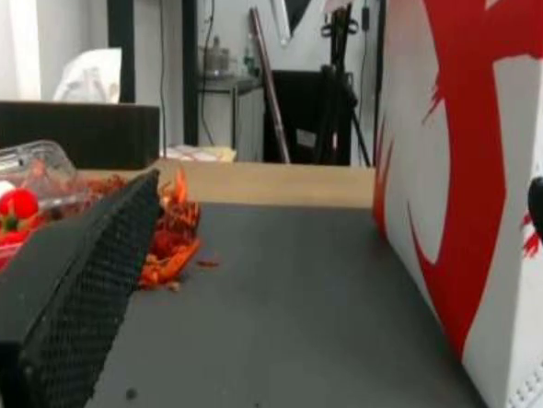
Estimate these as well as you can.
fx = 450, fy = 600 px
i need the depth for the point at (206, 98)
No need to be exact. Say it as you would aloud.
One thousand eight hundred forty-two millimetres
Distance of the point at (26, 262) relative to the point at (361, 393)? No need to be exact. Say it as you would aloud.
One hundred eighty-three millimetres
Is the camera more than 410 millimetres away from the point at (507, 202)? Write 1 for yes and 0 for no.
0
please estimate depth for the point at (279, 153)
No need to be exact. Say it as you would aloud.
Two thousand six hundred eighty-two millimetres
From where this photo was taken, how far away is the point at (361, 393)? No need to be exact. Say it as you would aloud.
Two hundred thirty-two millimetres
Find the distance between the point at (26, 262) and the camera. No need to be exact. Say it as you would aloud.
Eighty-nine millimetres
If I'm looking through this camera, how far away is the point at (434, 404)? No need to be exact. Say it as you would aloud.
Two hundred twenty-three millimetres
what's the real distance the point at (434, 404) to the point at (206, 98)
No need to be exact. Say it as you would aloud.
One thousand seven hundred five millimetres
